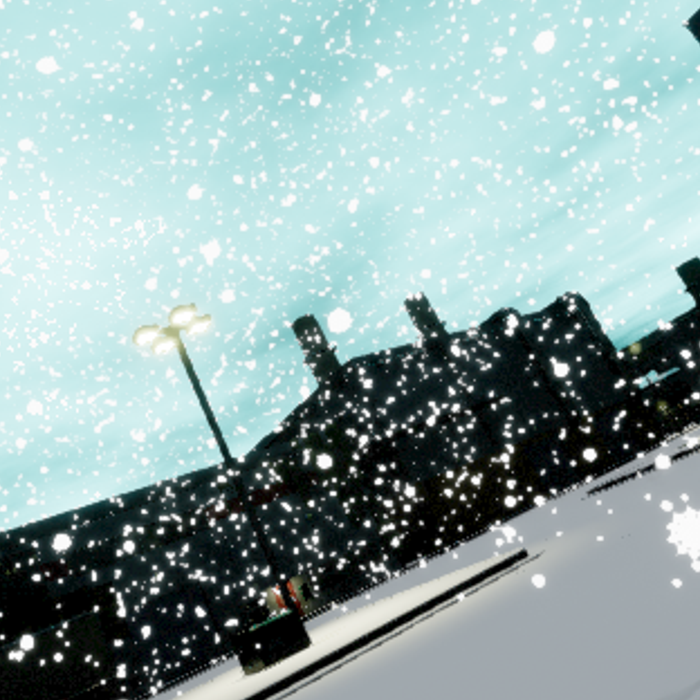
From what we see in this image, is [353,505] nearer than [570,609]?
No

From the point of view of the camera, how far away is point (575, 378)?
233 ft

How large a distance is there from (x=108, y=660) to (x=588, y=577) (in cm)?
1871

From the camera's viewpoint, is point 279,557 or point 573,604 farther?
point 279,557

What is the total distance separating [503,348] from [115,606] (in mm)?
46516

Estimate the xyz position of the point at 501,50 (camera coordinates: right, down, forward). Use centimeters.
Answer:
(130, -265, 672)

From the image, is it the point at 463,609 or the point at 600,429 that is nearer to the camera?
the point at 463,609

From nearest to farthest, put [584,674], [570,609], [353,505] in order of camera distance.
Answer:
[584,674]
[570,609]
[353,505]

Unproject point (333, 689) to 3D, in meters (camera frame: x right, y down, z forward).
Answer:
(-0.32, 5.36, 11.11)

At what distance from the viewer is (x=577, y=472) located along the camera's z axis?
213ft

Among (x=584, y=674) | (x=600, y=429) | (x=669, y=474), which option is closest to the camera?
(x=584, y=674)

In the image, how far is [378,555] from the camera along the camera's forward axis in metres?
49.6

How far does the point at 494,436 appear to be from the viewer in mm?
60767

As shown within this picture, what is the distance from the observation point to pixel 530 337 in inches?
2643

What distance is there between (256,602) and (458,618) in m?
32.9

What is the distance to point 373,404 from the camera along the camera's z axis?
5586 cm

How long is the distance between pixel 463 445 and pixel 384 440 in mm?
8076

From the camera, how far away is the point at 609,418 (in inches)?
2794

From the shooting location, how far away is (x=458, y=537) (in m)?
54.3

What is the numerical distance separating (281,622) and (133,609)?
2532 centimetres

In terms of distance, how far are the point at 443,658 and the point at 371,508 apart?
41748 mm

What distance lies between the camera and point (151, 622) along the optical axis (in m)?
39.7

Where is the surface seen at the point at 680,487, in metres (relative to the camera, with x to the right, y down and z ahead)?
(8.02, 3.49, 18.67)
